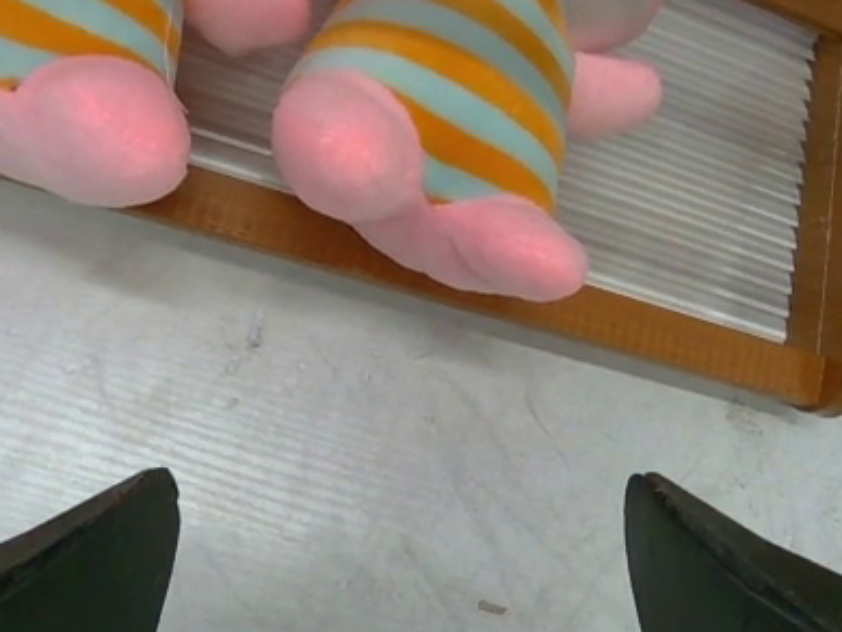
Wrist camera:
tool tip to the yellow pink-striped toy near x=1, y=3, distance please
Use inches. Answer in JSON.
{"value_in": 5.8}
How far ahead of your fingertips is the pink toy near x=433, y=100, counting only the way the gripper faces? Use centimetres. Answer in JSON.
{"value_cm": 11.5}
